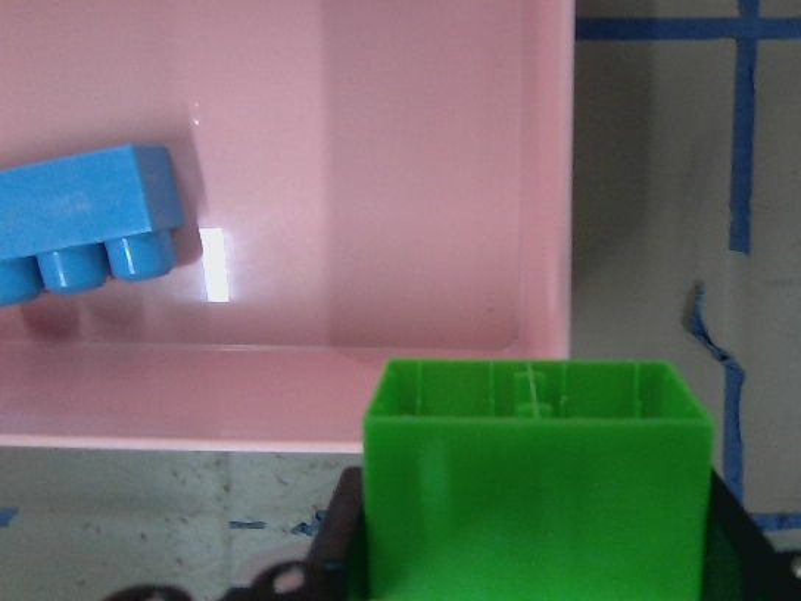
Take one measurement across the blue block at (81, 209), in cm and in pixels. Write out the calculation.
True size ≈ 5.7 cm
Edge pixels: (72, 157), (96, 286)
Size in pixels = √((96 - 72)² + (286 - 157)²) = 131 px
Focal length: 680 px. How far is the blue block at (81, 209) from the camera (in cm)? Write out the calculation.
Distance from the camera = focal length × true size / size in pixels = 680 × 5.7 / 131 = 29.6 cm
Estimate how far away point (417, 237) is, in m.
0.32
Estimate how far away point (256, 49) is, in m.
0.31
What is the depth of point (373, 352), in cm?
32.3
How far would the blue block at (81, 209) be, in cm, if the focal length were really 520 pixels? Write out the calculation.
Distance from the camera = focal length × true size / size in pixels = 520 × 5.7 / 131 = 22.6 cm
